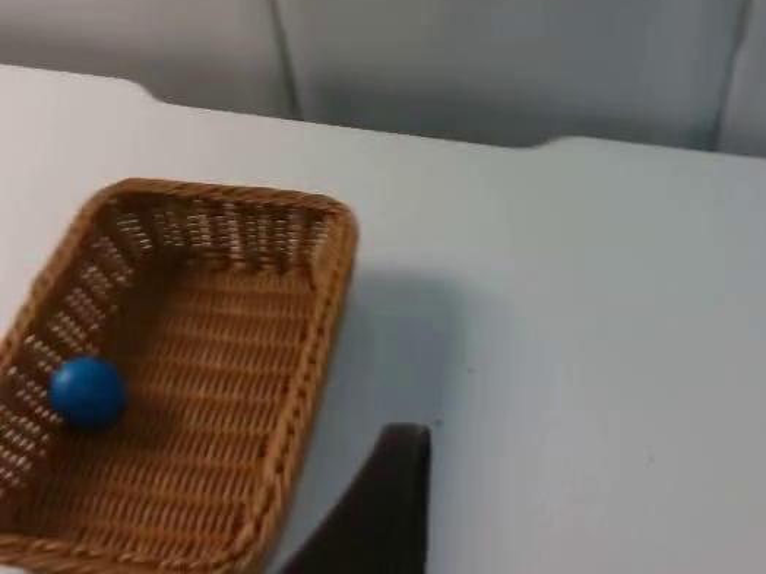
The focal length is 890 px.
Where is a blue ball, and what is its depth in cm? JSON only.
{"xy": [85, 390], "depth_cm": 52.6}
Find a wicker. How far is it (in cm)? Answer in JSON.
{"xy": [206, 288], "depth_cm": 63.9}
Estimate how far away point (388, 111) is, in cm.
86.7
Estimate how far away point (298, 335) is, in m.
0.61
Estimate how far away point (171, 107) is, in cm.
81.1
